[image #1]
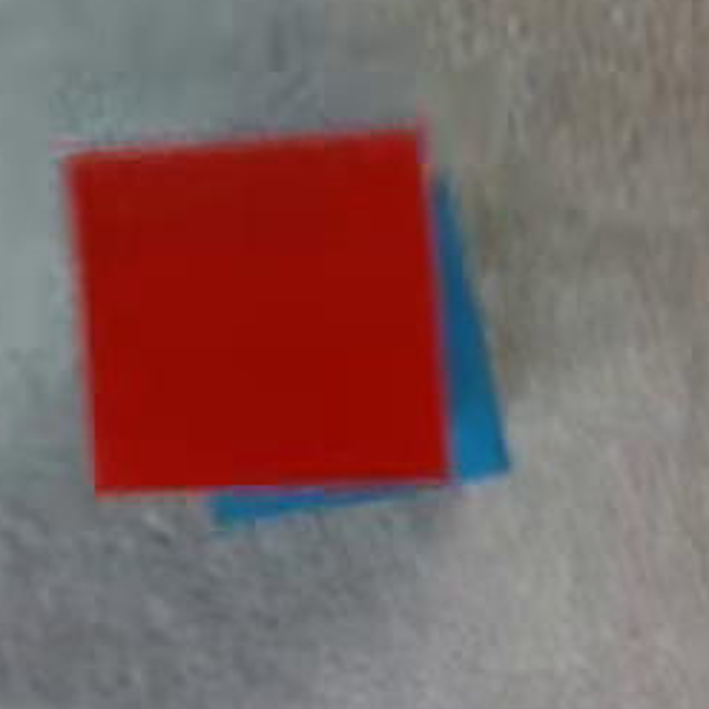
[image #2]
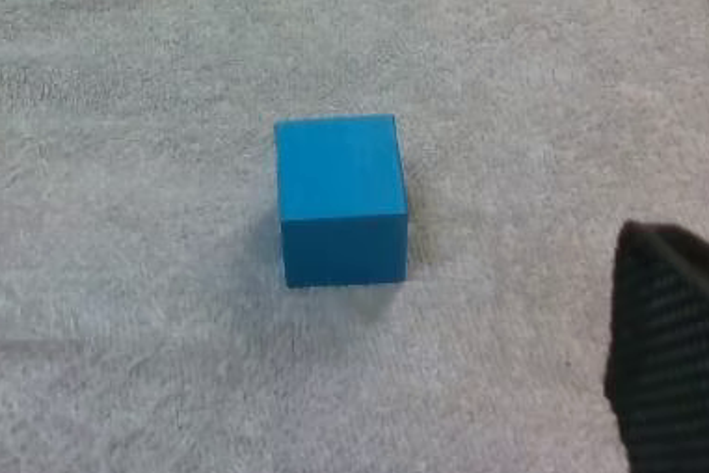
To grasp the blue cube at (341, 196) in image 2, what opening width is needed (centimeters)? 3.8 centimetres
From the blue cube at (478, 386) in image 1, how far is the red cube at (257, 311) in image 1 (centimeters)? 5.2 centimetres
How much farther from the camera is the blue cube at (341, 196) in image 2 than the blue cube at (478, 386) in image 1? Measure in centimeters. 11.7 centimetres
